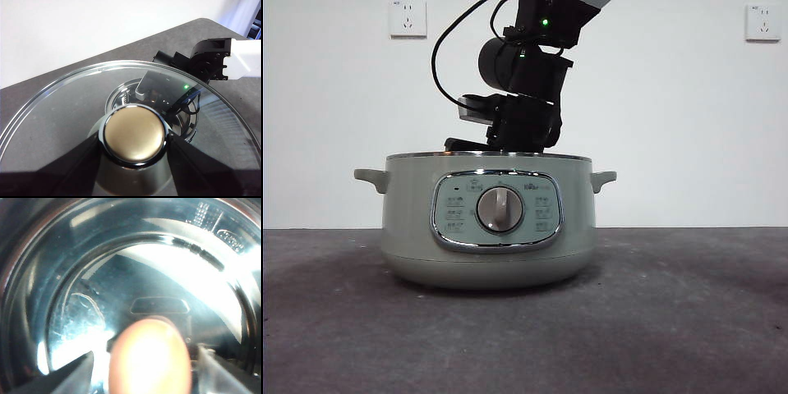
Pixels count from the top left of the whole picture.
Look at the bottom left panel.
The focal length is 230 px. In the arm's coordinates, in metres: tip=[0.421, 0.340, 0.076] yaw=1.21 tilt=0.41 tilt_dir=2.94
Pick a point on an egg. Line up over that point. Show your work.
Egg: at (149, 374)
Where the gripper would land: (152, 353)
Error right in the image ≈ 0.001 m
Error up in the image ≈ -0.003 m
Image right, in the arm's axes = (cos(yaw), sin(yaw)) = (cos(1.21), sin(1.21)) = (0.353, 0.936)
Image up, in the arm's axes = (-sin(yaw), cos(yaw)) = (-0.936, 0.353)
Move = error right × image right + error up × image up = 0.001 × (0.353, 0.936) + (-0.003) × (-0.936, 0.353) = (0.003, 0.000) m
Target = tip + move = (0.421, 0.340) + (0.003, 0.000) = (0.424, 0.340) m
Length of the move = √(0.003² + 0.000²) = 0.003 m
Lined up before moving (within 0.02 m)? 0.003 < 0.02, so yes
